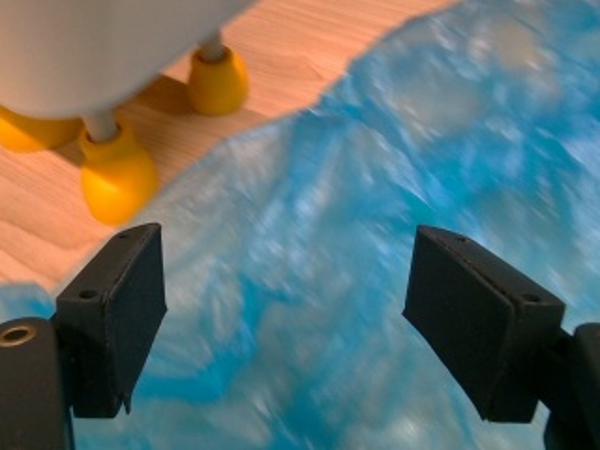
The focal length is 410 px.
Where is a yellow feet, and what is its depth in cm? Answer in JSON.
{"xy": [220, 77], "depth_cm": 22.1}
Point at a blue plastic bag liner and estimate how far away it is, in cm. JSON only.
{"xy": [475, 132], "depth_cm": 21.4}
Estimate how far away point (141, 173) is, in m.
0.186
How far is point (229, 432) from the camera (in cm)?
13.4
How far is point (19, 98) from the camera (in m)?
0.133
